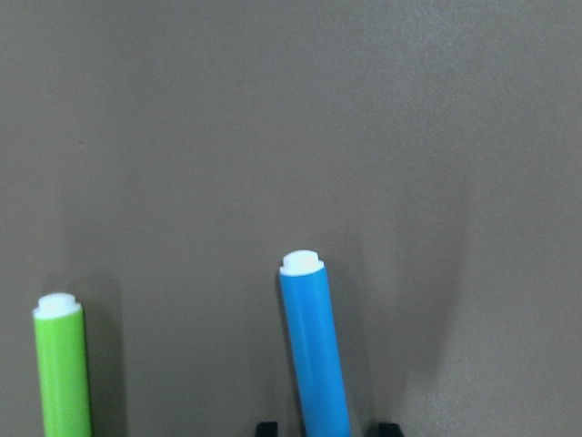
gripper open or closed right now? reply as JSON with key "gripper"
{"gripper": "open"}
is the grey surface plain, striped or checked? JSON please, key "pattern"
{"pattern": "plain"}
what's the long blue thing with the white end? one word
marker
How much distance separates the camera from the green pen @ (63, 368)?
14.8 cm
